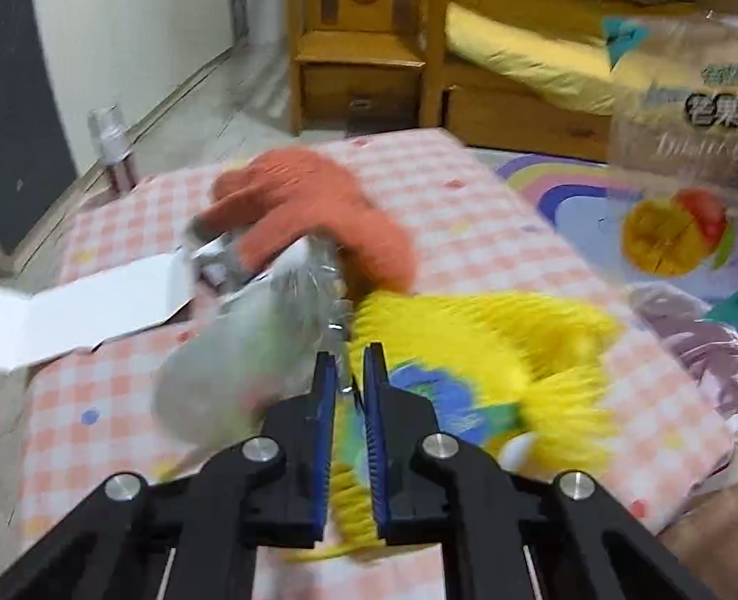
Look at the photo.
**Question:** At what distance from the camera does the open white box seen at (x=85, y=306) appear in cm? Number only.
**Answer:** 28.7

**Question:** Ranking the surface at (x=247, y=470) and the yellow bristly toy seen at (x=498, y=348) by distance from the camera, which comes out farther?
**Answer:** yellow bristly toy seen at (x=498, y=348)

**Question:** Okay, how far behind the orange fuzzy garment seen at (x=326, y=213) does the pink checked mattress seen at (x=476, y=205) sit in cm? Number only.
**Answer:** 14.2

**Question:** I'd like to know the distance between the pink checked mattress seen at (x=476, y=205) and the orange fuzzy garment seen at (x=326, y=213). Report lengths in cm. Number only.
**Answer:** 19.3

